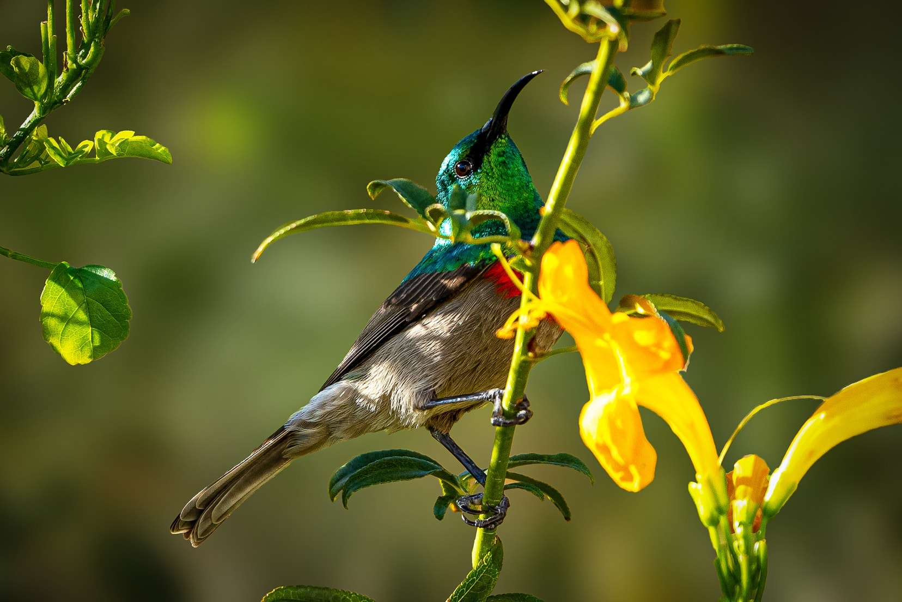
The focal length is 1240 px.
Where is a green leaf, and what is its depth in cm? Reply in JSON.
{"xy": [343, 220], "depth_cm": 25.9}
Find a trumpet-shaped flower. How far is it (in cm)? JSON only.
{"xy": [623, 374], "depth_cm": 25.7}
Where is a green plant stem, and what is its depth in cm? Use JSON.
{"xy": [530, 285], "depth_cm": 26.8}
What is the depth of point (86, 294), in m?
0.302
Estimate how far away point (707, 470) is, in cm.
27.5
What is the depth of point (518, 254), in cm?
26.9
